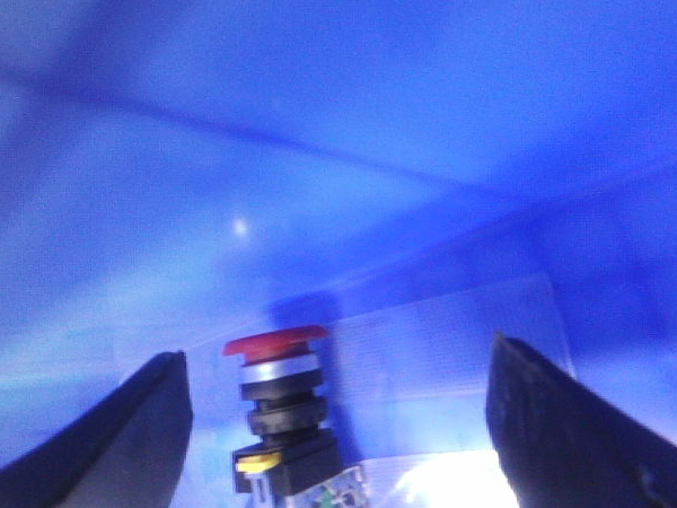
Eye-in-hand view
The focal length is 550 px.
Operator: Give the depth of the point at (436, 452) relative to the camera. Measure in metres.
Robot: 0.184 metres
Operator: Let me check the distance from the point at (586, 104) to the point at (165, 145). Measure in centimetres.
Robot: 7.5 centimetres
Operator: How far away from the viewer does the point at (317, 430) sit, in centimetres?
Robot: 19.3 centimetres
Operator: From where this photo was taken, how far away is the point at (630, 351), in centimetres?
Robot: 14.5 centimetres
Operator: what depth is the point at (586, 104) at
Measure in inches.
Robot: 4.1 inches
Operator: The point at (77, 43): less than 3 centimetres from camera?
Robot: no
